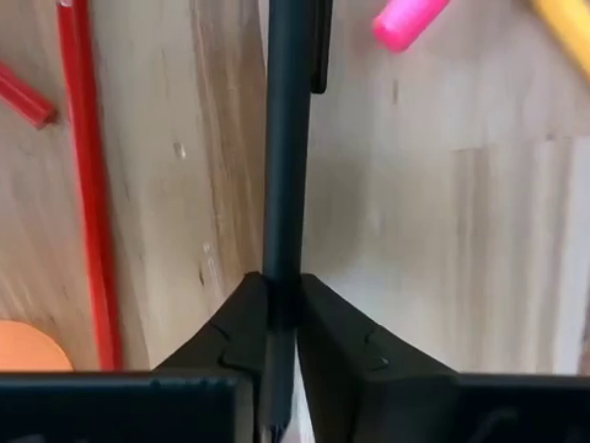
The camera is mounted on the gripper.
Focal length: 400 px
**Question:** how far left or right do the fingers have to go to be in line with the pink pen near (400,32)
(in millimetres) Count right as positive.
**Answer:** 22

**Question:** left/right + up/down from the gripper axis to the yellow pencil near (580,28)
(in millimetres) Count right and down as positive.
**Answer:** 68, -67

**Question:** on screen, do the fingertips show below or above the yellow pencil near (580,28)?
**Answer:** below

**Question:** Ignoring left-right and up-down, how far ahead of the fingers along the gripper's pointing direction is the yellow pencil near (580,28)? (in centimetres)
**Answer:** 0.7

